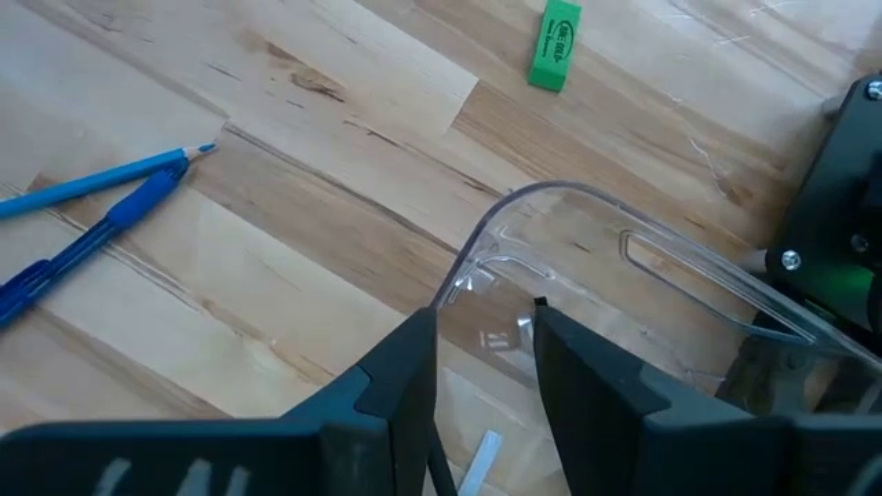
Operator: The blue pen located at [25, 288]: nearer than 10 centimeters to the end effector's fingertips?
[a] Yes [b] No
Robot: [b] No
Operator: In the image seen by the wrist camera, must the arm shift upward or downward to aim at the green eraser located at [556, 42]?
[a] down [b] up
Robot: [b] up
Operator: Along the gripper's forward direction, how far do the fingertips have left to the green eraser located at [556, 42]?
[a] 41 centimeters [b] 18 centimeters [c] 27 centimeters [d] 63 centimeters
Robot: [b] 18 centimeters
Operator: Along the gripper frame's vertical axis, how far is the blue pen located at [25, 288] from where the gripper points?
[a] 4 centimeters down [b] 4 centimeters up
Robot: [a] 4 centimeters down
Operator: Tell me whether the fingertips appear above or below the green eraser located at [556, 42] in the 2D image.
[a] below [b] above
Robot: [a] below
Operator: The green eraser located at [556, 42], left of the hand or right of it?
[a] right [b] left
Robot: [a] right
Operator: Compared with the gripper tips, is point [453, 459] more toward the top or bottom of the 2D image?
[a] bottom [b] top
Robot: [a] bottom
